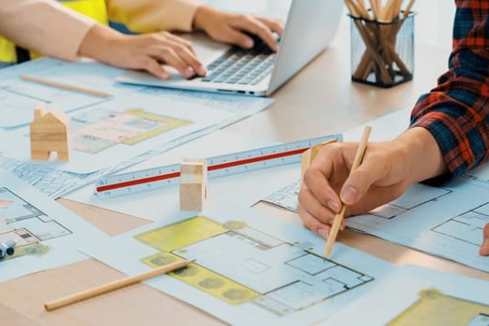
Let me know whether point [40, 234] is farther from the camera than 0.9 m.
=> yes
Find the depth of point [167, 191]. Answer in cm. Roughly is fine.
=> 155 cm
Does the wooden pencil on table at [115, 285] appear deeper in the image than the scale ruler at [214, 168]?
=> no
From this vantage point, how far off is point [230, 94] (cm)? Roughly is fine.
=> 190 cm
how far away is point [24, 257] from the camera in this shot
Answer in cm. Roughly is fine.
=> 138 cm
